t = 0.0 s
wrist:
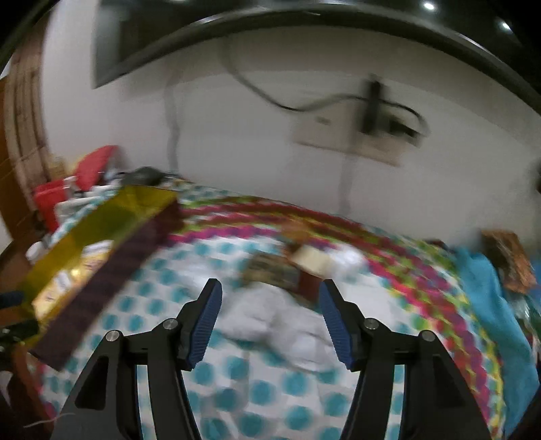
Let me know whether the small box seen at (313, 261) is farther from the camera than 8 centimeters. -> yes
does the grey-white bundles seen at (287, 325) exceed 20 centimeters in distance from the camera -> no
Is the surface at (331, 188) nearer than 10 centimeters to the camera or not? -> no
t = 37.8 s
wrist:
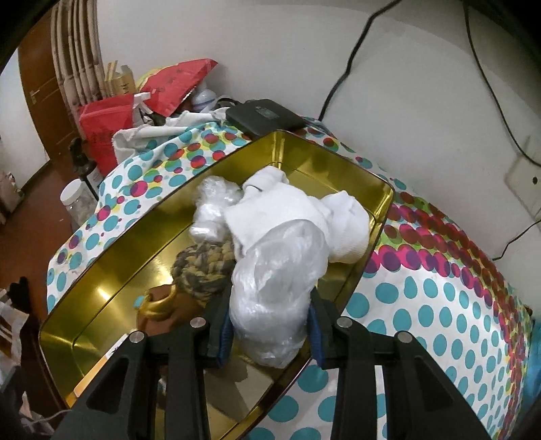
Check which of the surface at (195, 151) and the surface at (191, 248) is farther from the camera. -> surface at (195, 151)
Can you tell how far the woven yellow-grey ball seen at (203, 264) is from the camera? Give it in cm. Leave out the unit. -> 12.4
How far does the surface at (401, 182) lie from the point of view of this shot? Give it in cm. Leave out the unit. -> 27.8
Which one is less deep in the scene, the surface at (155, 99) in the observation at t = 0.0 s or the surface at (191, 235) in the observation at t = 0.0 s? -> surface at (191, 235) in the observation at t = 0.0 s
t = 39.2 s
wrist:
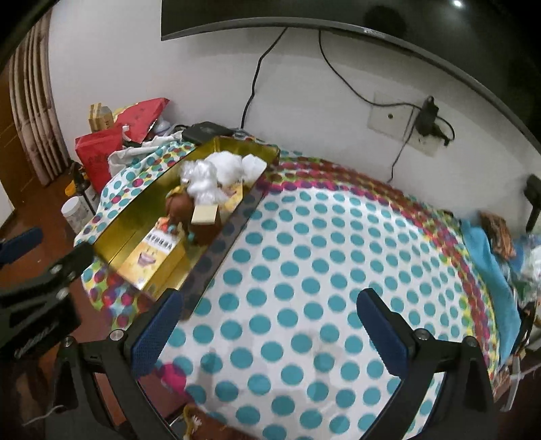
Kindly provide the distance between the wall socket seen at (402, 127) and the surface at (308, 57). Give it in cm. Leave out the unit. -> 24.5
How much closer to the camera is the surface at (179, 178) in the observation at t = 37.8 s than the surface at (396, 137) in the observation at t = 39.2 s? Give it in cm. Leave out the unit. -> 10.9
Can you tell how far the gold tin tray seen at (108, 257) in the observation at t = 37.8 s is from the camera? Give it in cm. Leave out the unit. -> 12.7
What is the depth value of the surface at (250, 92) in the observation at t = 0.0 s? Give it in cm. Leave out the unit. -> 29.1
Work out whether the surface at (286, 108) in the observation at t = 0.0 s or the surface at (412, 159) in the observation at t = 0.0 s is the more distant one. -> surface at (286, 108) in the observation at t = 0.0 s
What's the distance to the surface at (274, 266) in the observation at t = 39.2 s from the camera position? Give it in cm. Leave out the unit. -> 27.2
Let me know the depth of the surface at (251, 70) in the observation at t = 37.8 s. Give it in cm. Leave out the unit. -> 33.4
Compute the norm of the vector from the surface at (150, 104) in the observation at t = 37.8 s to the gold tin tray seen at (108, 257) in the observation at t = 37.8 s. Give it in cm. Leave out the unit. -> 39.6
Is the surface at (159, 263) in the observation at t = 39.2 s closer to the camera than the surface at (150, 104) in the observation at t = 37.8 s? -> yes
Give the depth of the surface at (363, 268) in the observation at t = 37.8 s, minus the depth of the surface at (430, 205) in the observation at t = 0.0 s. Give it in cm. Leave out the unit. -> -14.0
